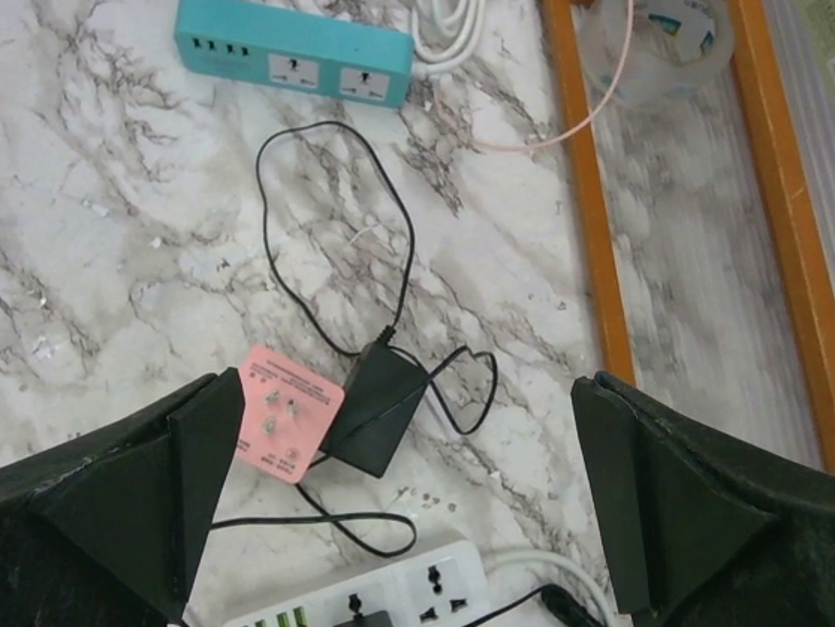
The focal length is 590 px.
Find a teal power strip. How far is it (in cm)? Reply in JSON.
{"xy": [229, 38], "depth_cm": 38.0}
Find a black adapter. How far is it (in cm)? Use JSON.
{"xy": [386, 385], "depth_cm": 35.7}
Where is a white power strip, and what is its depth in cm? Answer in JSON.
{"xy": [433, 591], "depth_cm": 35.4}
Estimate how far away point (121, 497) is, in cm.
9.2
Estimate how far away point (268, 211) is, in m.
0.411
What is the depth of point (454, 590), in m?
0.356
